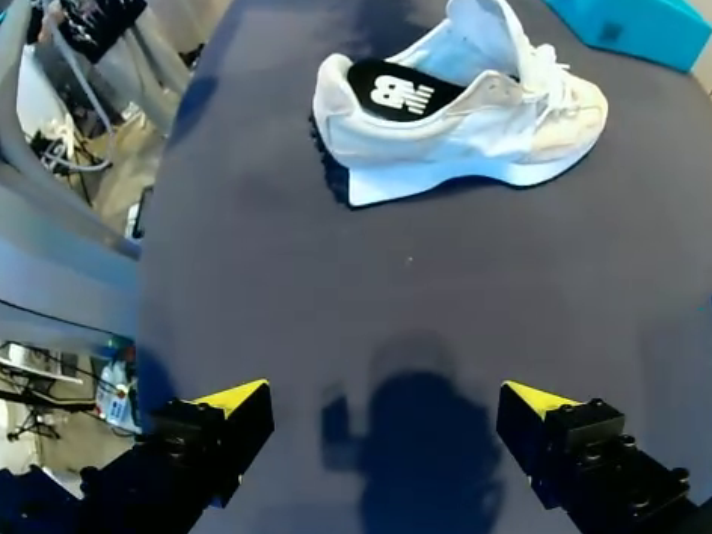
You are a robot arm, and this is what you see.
the spot at column 403, row 350 range from camera (millimeters)	236
line length the spot at column 293, row 303 to the shoe located at column 463, row 103 (millimeters)	203
distance camera to the spot at column 484, row 147 (millimeters)	213
the shoe located at column 463, row 103 z distance from camera (millimeters)	179
range to the spot at column 438, row 480 (millimeters)	200
the spot at column 293, row 303 camera distance (millimeters)	265
deeper of the spot at column 319, row 316 and the spot at column 552, row 414	spot at column 319, row 316
